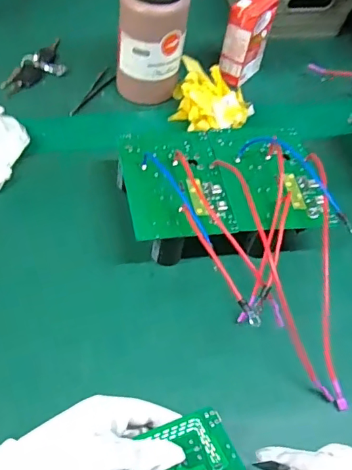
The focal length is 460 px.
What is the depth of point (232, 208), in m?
0.452
